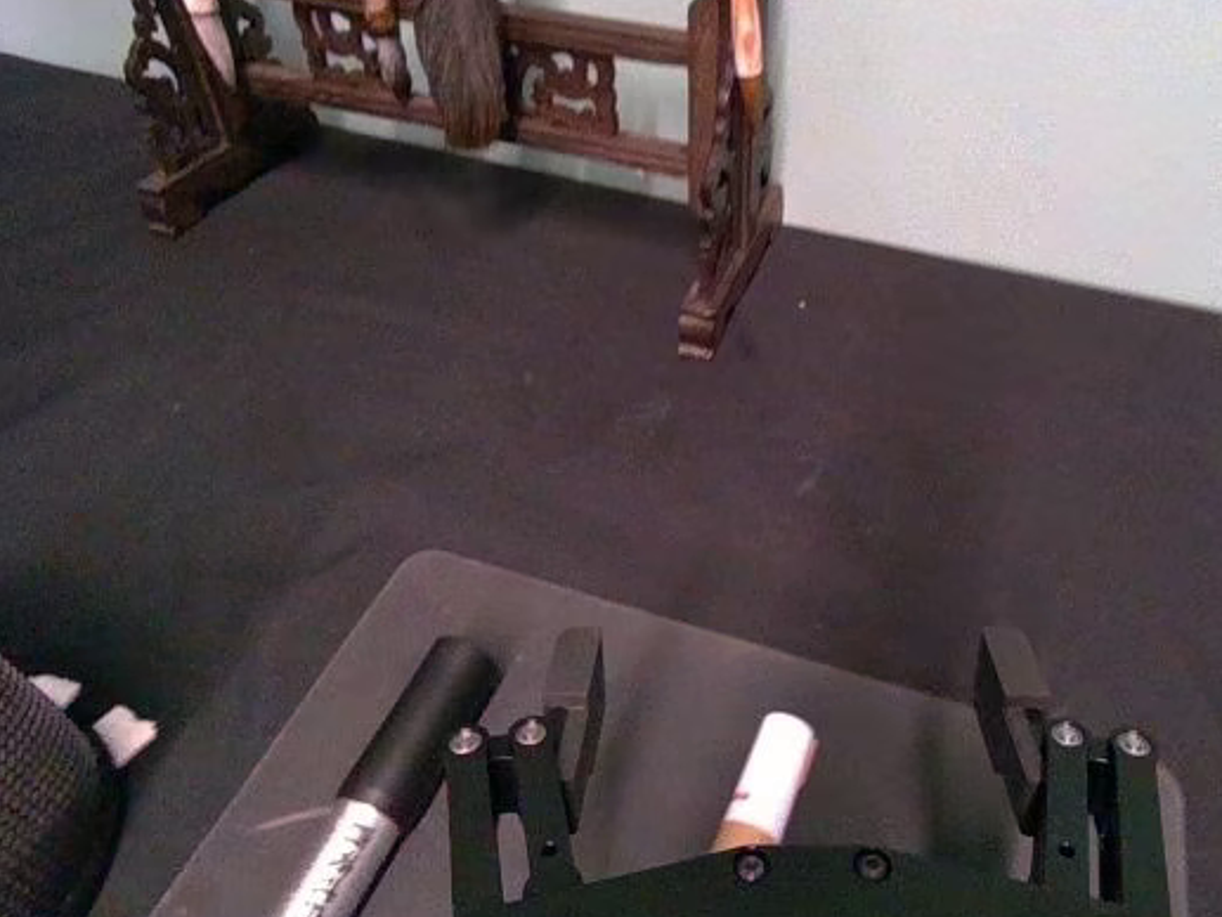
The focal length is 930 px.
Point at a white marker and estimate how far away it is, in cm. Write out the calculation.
Pixel: (759, 783)
Edges: (741, 777), (794, 798)
Size in pixels = sqrt((794 - 741)^2 + (798 - 777)^2) = 57 px
Physical size: about 1.4 cm
Depth = focal length * physical size / size in pixels = 930 * 1.4 / 57 = 22.8 cm
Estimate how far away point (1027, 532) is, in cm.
29.7
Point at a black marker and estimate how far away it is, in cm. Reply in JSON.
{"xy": [388, 800], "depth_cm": 21.8}
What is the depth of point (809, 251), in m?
0.411
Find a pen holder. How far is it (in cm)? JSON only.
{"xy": [34, 790], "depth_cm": 20.0}
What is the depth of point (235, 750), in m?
0.240
